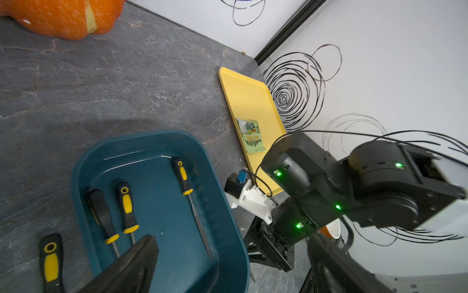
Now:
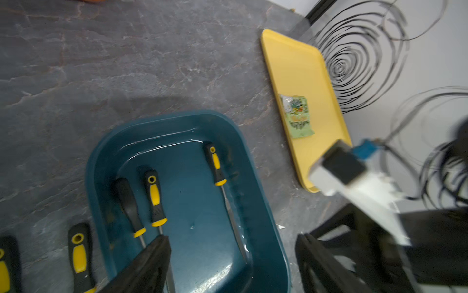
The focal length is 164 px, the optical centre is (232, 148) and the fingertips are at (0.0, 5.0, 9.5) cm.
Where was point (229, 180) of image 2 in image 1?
[195, 189]
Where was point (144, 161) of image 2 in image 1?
[117, 174]
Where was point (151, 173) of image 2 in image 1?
[123, 185]
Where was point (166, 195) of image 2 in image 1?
[138, 204]
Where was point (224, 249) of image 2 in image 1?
[192, 251]
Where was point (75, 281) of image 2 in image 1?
[45, 291]
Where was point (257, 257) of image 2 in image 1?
[222, 256]
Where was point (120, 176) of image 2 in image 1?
[94, 188]
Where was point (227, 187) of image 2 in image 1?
[194, 195]
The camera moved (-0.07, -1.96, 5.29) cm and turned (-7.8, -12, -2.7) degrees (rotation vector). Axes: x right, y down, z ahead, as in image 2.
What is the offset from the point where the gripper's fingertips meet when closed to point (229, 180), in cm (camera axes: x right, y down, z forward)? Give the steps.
Match in image 1: (195, 189)
Lens distortion: small
Without the rotation = (195, 189) rotated by (7.8, 12, 2.7) degrees = (229, 164)
Parallax in y = 164 - 180 = -16 px
Pixels from centre = 164 - 148 = 16 px
Depth = (focal length · move down - pixels from centre · move ahead) / parallax = (164 · (-1.96) - 16 · 5.29) / (-16) = (-321.44 - 84.64) / (-16) = -406.08 / (-16) = 25.4 cm
Right of the camera ≈ -0.4 cm
Down from the camera ≈ 4.7 cm
Offset = (right, down, depth) - fingertips = (-0.4, 4.7, 25.4) - (0.0, 5.0, 9.5) = (-0.4, -0.3, 15.9) cm
Is that point where the fingertips would close? no
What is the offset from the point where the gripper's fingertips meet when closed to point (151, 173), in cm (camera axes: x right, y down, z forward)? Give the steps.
Match in image 1: (123, 185)
Lens distortion: small
Without the rotation = (123, 185) rotated by (7.8, 12, 2.7) degrees = (168, 156)
Parallax in x = 168 - 151 = 17 px
Pixels from centre = 168 - 232 = -64 px
Depth = (focal length · move right - pixels from centre · move ahead) / parallax = (164 · (-0.07) - (-64) · 5.29) / 17 = (-11.48 - (-338.56)) / 17 = 327.08 / 17 = 19.2 cm
Right of the camera ≈ -9.6 cm
Down from the camera ≈ 2.8 cm
Offset = (right, down, depth) - fingertips = (-9.6, 2.8, 19.2) - (0.0, 5.0, 9.5) = (-9.6, -2.2, 9.7) cm
Is that point where the fingertips would close? no
